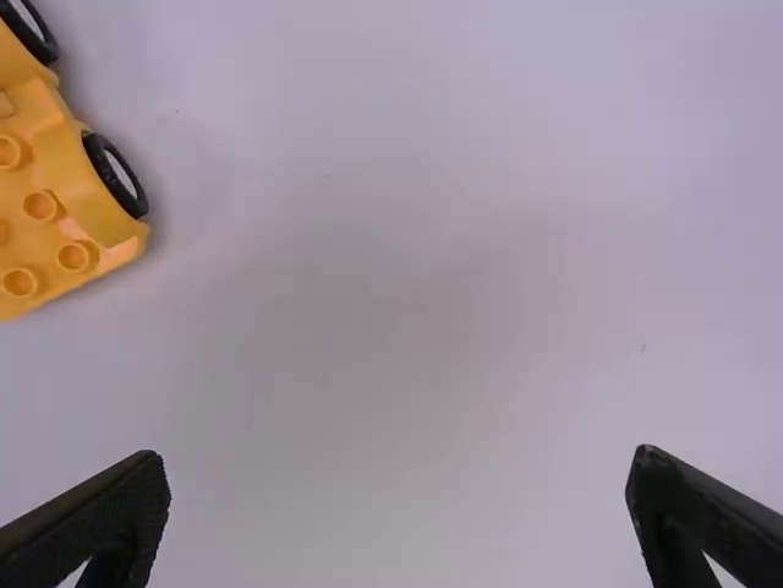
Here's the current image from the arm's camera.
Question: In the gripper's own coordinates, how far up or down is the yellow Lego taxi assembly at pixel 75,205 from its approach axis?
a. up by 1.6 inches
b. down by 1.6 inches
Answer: a

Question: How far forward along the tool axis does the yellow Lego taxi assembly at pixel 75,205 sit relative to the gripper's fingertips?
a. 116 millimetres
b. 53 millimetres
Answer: b

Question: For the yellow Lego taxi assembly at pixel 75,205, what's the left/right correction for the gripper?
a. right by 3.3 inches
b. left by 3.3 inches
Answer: b

